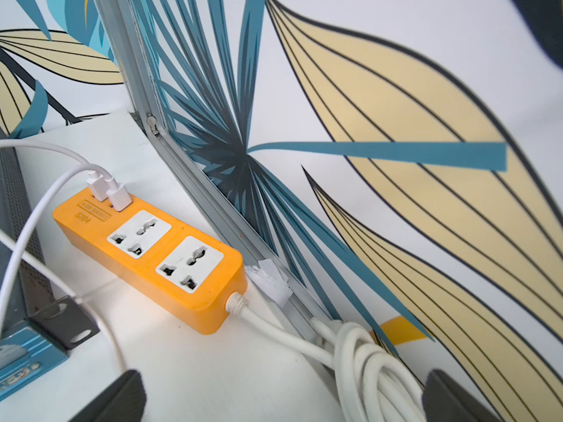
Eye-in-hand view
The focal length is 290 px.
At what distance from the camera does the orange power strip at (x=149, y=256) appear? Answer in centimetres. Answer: About 20.4 centimetres
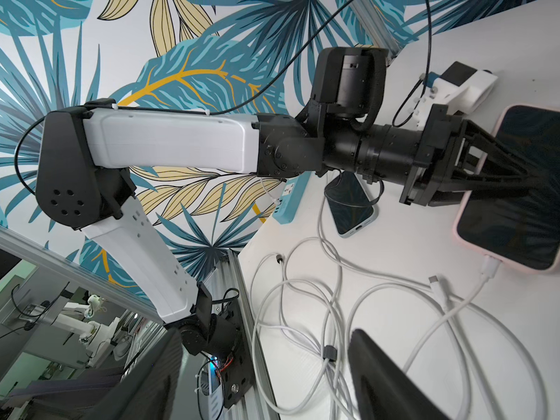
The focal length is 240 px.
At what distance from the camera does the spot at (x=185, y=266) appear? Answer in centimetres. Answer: About 73.1 centimetres
